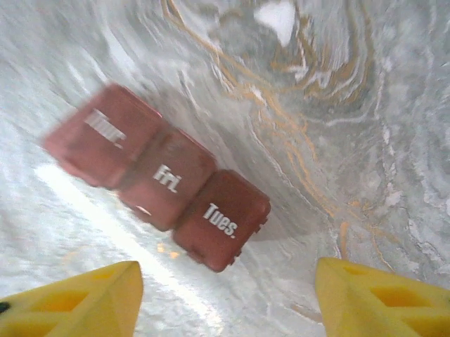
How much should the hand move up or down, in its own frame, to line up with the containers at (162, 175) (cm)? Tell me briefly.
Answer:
The gripper should go 2.1 cm up.
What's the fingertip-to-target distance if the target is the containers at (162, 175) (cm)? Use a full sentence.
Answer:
The distance separating the containers at (162, 175) from the fingertips is 4.7 cm.
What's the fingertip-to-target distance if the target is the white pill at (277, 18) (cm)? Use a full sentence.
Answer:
The distance separating the white pill at (277, 18) from the fingertips is 11.7 cm.
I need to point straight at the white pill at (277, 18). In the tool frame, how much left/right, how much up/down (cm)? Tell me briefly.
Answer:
Go 2.4 cm right and 8.1 cm up.
